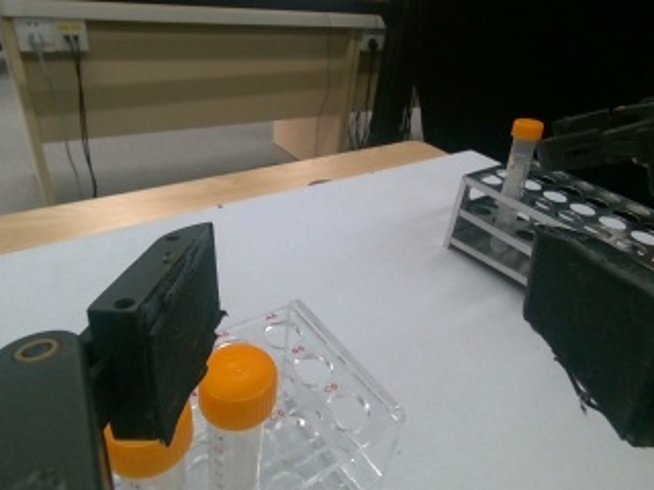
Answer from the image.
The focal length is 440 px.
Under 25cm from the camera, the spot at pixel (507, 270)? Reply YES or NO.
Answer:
NO
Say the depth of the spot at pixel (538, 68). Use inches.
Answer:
44.2in
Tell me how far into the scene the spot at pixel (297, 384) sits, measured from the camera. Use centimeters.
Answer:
17.7cm
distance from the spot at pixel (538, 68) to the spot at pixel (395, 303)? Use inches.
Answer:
41.4in
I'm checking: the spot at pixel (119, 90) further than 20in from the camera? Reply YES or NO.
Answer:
YES
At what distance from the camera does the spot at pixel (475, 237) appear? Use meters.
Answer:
0.395m
